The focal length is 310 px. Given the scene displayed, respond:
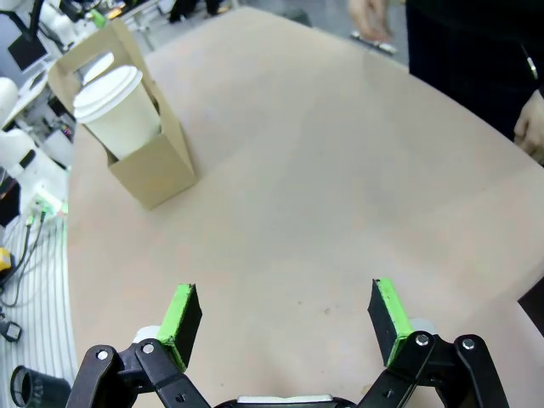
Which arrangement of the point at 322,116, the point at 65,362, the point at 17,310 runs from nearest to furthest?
the point at 322,116
the point at 65,362
the point at 17,310

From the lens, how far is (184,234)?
362 millimetres

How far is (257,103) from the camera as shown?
1.556 ft

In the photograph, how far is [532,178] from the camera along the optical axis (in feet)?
0.863

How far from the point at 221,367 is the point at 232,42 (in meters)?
0.681

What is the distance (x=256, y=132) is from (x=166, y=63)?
47.4cm

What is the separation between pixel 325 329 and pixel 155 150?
272 mm

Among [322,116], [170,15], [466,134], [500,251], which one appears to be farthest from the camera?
[170,15]

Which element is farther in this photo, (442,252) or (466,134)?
(466,134)

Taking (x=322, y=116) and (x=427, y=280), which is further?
(x=322, y=116)

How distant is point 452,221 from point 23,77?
3.665 meters

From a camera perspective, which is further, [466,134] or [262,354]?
[466,134]

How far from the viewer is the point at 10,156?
572 millimetres

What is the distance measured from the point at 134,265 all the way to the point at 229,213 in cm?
13.7

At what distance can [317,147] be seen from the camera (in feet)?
1.245

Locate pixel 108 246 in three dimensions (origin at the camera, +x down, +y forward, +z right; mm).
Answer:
(49, 391, -229)

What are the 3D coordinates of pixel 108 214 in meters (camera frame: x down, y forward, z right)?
(0.005, 0.431, -0.251)

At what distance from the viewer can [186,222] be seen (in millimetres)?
372

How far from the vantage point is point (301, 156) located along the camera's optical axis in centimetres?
37.8

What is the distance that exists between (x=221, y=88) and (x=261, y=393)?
1.622ft

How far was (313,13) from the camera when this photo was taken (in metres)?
2.884

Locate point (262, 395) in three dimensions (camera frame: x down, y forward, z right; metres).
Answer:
(0.159, 0.234, -0.008)

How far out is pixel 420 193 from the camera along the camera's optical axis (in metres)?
0.301
